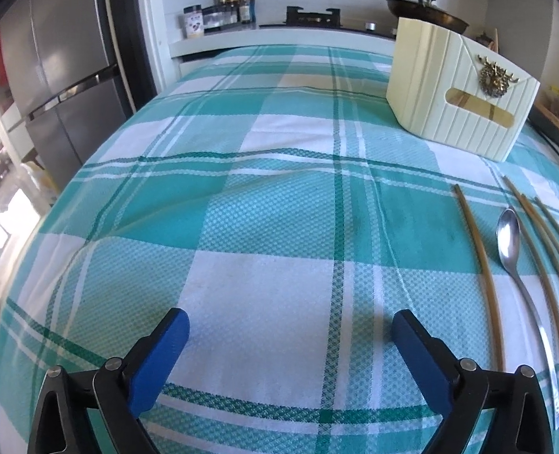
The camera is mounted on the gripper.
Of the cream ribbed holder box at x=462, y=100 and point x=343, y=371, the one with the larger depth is the cream ribbed holder box at x=462, y=100.
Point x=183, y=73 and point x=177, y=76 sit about 19 mm from each other.
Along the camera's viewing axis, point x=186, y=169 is 185 mm out.
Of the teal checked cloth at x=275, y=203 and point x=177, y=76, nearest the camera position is the teal checked cloth at x=275, y=203.
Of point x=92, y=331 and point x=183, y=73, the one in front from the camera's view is point x=92, y=331.
